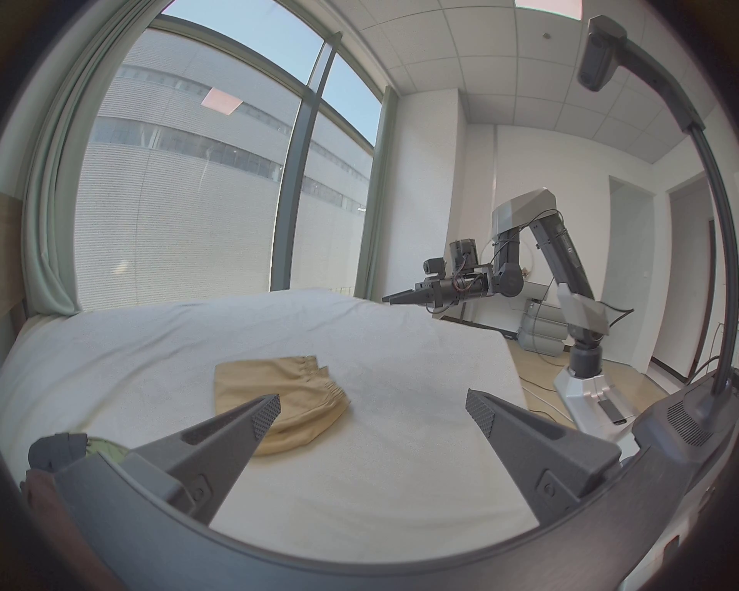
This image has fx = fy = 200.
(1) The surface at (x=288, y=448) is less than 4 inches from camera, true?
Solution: no
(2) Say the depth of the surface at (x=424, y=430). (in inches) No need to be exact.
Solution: 13 inches
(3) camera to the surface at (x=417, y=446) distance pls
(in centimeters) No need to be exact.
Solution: 30 centimeters
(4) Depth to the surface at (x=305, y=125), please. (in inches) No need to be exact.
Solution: 47 inches
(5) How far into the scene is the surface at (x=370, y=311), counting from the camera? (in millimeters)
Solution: 1186 millimeters
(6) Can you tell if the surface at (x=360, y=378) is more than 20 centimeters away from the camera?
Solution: yes
